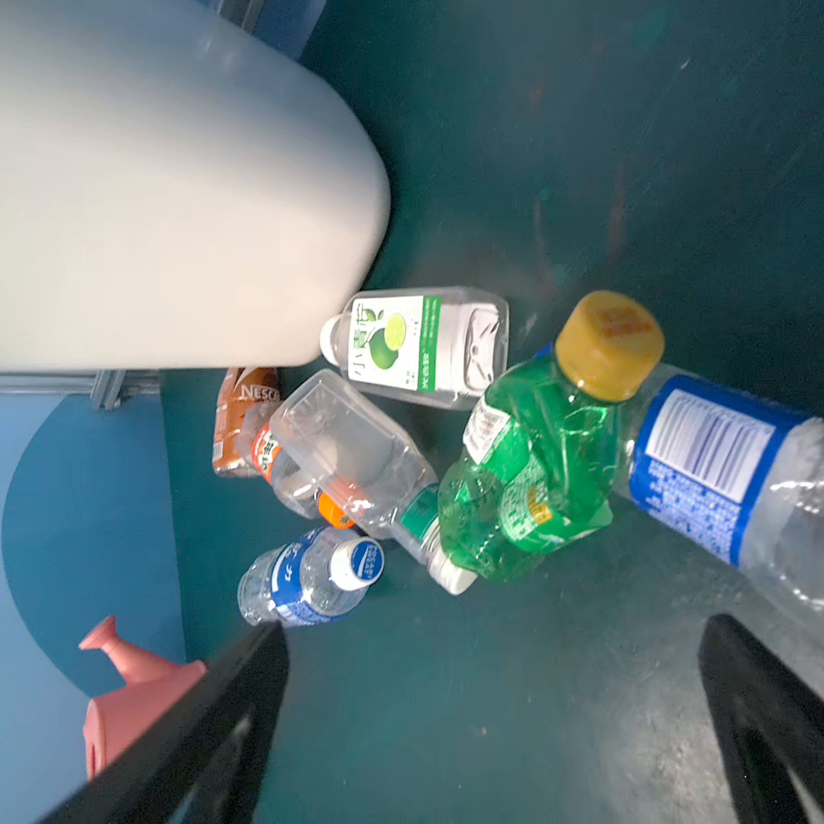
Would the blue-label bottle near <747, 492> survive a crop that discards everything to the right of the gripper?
no
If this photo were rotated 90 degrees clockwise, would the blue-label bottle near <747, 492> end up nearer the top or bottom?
bottom
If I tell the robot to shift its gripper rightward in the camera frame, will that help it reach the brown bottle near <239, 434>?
no
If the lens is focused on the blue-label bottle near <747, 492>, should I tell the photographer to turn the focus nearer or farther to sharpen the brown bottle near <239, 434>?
farther
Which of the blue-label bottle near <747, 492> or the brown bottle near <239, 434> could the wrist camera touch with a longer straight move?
the brown bottle
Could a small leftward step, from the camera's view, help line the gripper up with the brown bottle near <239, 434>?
yes
